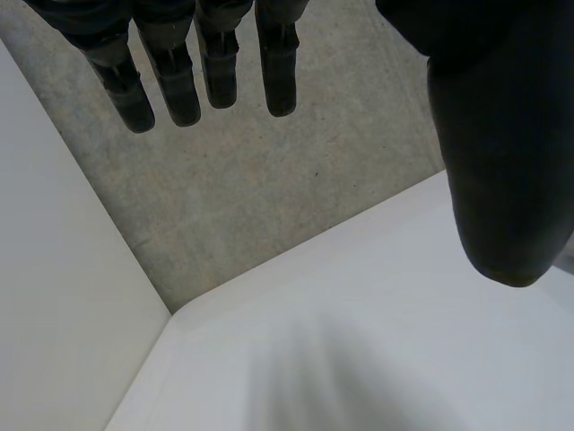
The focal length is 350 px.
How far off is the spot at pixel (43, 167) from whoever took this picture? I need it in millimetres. 498mm.
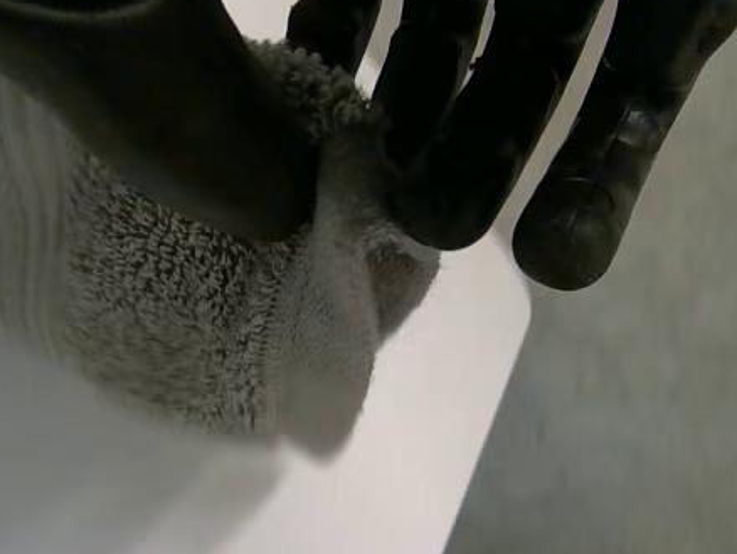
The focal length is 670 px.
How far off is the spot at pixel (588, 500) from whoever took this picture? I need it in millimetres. 763mm.
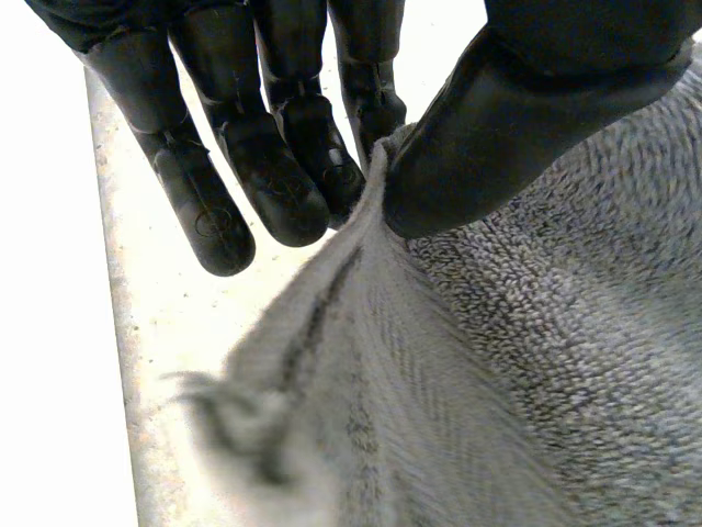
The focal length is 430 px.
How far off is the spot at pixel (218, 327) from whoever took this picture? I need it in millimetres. 560mm.
